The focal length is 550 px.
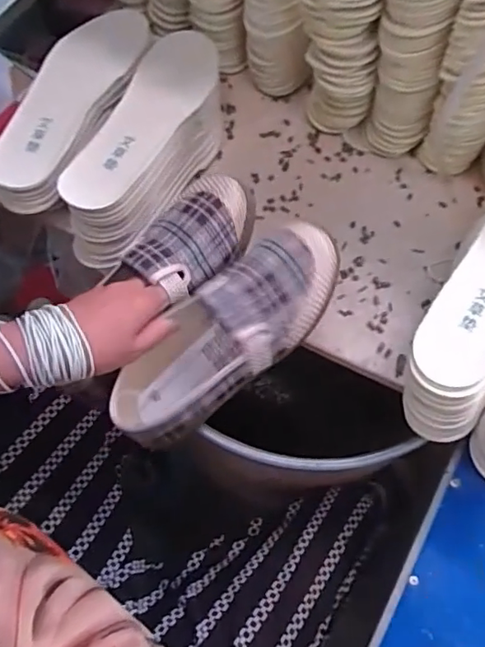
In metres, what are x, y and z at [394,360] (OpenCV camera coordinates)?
(0.145, 0.035, 0.514)

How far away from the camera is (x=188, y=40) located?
59.0 centimetres

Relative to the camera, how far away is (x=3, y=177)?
1.726 feet

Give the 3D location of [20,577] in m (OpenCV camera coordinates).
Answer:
(-0.124, 0.142, 0.309)

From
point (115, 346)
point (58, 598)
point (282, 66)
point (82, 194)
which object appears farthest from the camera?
point (282, 66)

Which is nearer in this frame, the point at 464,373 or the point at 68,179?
the point at 464,373

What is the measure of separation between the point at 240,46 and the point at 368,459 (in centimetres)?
47.9

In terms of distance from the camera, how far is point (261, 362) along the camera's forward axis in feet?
1.539

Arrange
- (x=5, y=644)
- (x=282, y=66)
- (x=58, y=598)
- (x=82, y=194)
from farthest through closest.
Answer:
(x=282, y=66) → (x=82, y=194) → (x=58, y=598) → (x=5, y=644)

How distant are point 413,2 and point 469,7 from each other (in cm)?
4.4

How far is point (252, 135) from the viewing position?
62.8 cm

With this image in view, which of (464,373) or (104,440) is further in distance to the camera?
(104,440)

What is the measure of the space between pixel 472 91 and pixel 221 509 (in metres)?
0.767

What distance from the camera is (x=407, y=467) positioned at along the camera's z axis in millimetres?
992

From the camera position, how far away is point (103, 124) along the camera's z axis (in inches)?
21.55

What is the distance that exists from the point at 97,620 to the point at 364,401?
2.817 ft

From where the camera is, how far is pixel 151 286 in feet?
1.521

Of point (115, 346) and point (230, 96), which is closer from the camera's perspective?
point (115, 346)

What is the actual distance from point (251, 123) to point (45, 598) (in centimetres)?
52.0

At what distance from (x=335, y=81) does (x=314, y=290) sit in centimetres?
22.4

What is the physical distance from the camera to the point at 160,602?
51.3cm

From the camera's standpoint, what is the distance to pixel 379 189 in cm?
59.0

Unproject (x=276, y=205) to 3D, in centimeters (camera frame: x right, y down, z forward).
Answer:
(3.6, -12.6, 58.6)
